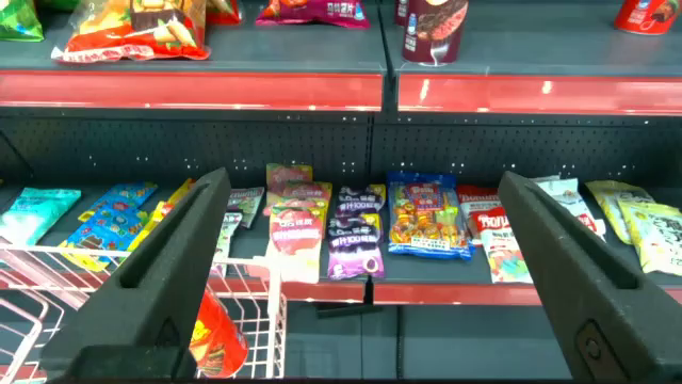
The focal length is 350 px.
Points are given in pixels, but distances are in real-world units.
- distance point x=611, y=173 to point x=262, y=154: 830 millimetres
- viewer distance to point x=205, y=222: 103 millimetres
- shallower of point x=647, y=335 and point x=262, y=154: Point x=647, y=335
